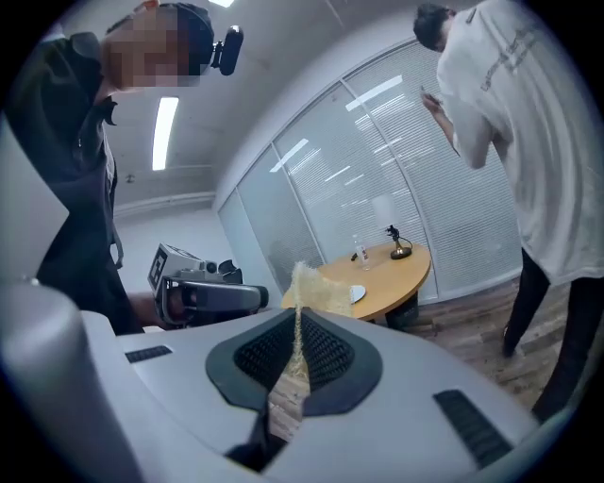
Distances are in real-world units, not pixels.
What distance separates the spot at pixel [187, 181] from the spot at pixel [387, 162]? Answer in a sentence.

The vector from the spot at pixel [187, 181] to the spot at pixel [387, 162] has a length of 12.3 ft.

What's the depth to the spot at pixel [400, 154]? Answer in a sentence.

Along the camera's viewing axis, the spot at pixel [400, 154] is 3.1 ft out.

Is the spot at pixel [387, 162] set back farther from the camera than the spot at pixel [327, 230]?

No

Tell which is farther away: the spot at pixel [187, 181] or the spot at pixel [353, 210]. Answer in a sentence.

For the spot at pixel [187, 181] versus the spot at pixel [353, 210], the deeper object is the spot at pixel [187, 181].

